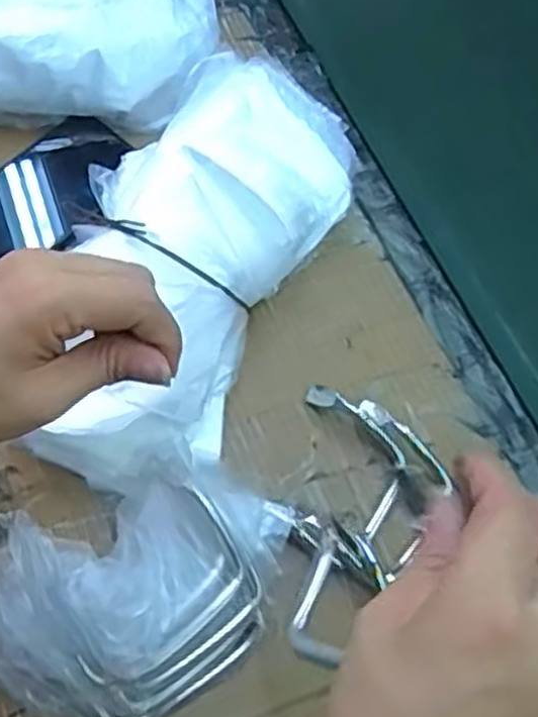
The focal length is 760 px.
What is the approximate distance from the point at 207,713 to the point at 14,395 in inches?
8.72

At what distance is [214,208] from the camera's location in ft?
1.518

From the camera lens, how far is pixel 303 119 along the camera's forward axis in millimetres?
520

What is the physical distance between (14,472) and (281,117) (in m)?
0.287

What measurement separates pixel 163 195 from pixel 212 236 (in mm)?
42

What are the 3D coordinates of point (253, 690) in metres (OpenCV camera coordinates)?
(-0.011, 0.170, 0.435)

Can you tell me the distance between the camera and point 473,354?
21.43 inches

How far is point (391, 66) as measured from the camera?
0.689m

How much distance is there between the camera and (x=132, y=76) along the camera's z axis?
52.4 cm

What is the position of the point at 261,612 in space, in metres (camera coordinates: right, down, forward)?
(-0.007, 0.133, 0.439)

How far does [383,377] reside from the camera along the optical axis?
1.726ft

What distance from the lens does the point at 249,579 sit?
1.383 ft

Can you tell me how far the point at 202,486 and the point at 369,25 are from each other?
49.2 cm

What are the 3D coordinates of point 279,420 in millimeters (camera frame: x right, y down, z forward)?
(5, 37, 499)

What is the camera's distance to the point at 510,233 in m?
0.697

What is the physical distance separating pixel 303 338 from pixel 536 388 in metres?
0.280

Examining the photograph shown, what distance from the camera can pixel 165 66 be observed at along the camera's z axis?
0.534 metres

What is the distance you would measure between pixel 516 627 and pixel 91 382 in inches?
6.75
